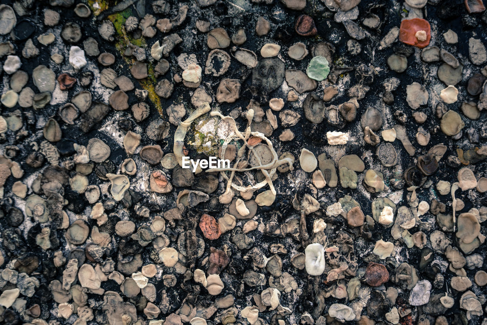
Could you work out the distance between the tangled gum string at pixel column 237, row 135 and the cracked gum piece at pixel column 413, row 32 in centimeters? I get 17.5 centimetres.
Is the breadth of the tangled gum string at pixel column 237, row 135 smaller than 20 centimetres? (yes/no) yes
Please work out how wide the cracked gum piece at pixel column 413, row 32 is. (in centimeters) About 2.7 centimetres across.
